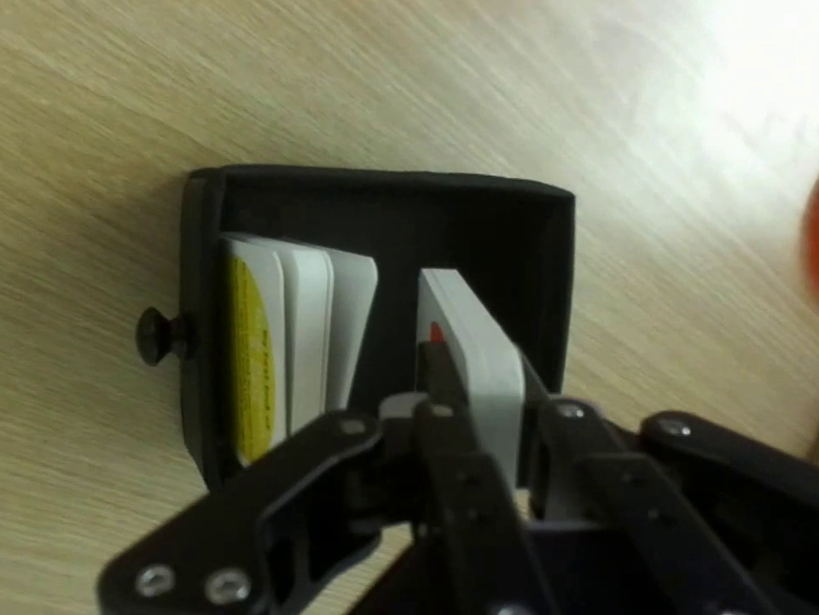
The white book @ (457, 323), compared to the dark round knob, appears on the right side in the image.
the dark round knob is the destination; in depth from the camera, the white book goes farther
